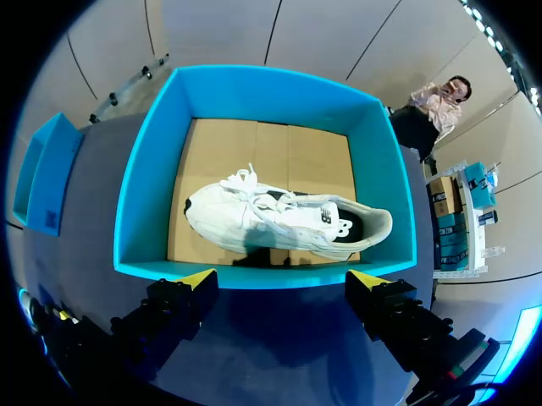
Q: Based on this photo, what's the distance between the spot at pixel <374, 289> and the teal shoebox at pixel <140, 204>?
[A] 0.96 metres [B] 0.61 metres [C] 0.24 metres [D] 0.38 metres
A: C
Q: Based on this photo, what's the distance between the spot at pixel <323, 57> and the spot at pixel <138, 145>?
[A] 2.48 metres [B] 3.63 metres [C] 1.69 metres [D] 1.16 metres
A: C
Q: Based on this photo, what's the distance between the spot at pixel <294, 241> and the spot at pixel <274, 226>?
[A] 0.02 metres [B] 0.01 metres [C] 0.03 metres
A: C
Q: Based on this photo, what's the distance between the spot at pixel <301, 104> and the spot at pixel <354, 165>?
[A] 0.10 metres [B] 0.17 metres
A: B
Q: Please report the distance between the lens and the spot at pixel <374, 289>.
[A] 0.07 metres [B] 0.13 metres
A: A
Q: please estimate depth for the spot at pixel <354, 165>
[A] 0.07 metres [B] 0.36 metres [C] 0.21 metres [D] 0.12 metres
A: B
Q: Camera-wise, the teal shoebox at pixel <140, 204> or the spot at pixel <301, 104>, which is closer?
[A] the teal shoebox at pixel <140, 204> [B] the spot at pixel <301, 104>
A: A
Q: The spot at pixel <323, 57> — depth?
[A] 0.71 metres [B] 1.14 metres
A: B
